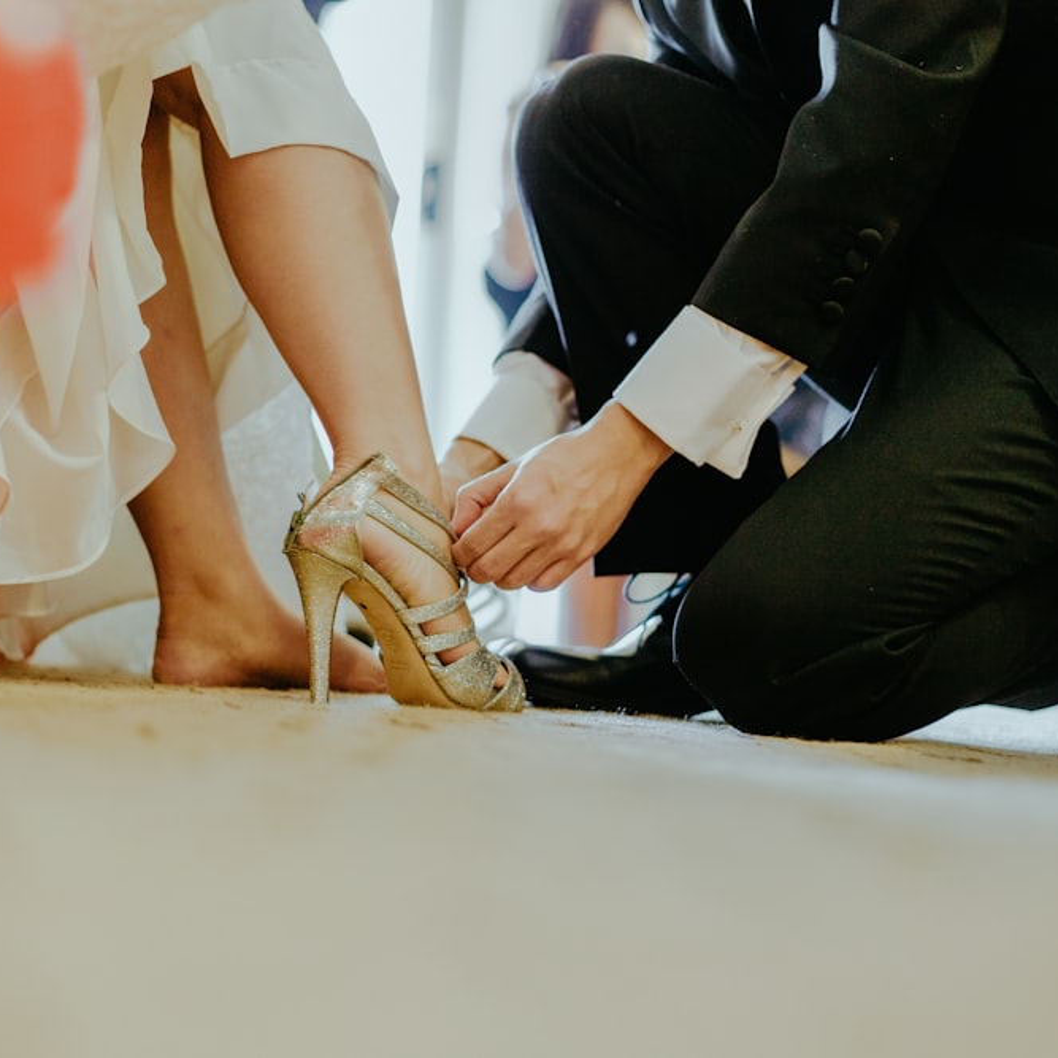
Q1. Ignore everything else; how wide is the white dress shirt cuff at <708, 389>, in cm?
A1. 9.1 centimeters

